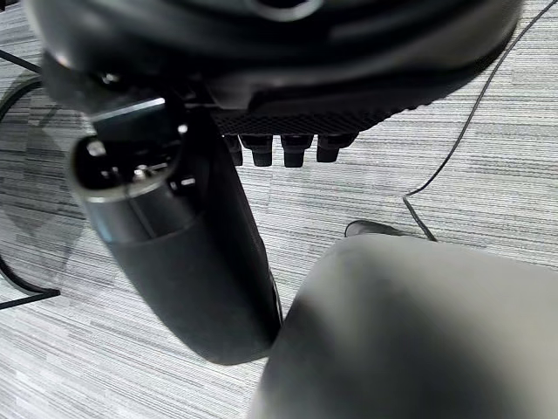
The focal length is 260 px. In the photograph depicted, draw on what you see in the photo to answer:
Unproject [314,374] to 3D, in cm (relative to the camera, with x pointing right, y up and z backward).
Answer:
(1.1, -4.6, -7.7)

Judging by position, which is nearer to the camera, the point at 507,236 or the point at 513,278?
the point at 513,278

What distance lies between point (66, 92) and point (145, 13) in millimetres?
24

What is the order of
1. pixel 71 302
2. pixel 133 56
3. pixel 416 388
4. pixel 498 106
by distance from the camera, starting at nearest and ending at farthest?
pixel 133 56, pixel 416 388, pixel 498 106, pixel 71 302

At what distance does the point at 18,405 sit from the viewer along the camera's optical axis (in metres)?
0.963

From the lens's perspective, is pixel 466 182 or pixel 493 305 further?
pixel 466 182

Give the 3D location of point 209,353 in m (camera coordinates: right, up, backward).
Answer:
(-0.020, -0.040, -0.077)

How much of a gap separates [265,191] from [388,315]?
1.899ft

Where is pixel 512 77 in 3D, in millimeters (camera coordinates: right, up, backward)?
(441, 263, -494)

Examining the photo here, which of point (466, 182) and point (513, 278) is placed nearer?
point (513, 278)

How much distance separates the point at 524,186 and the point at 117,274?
1013 millimetres

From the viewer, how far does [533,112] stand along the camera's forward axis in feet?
1.588

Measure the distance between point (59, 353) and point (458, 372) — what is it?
118.8cm

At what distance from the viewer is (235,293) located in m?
0.067

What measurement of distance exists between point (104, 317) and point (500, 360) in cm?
98.2

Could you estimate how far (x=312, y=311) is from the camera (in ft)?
0.300

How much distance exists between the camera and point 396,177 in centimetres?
55.9

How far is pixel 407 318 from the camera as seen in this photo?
0.083 metres

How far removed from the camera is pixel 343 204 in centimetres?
59.3

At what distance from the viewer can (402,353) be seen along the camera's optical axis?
79 mm

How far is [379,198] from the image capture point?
1.866 feet

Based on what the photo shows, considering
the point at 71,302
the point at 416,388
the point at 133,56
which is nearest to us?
the point at 133,56

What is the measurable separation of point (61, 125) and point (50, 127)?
61mm
